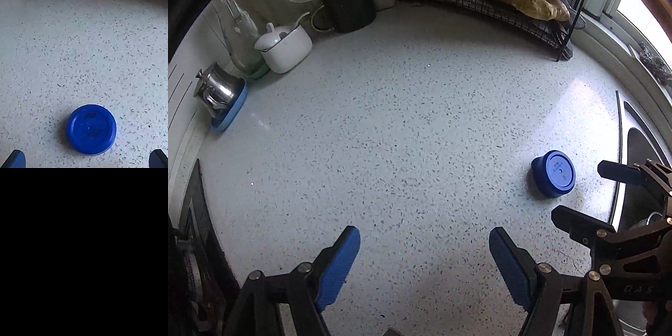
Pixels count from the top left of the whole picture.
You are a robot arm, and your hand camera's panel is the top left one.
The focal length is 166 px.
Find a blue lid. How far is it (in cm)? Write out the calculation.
Position in the image: (91, 128)
Opposite edges: (65, 129), (116, 129)
Apparent span = 116 - 65 = 51 px
Real span ≈ 4.2 cm
Depth = focal length · real span / apparent span = 166 · 4.2 / 51 = 13.7 cm
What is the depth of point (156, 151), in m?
0.10
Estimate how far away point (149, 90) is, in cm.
15.6
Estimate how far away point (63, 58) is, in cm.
18.5
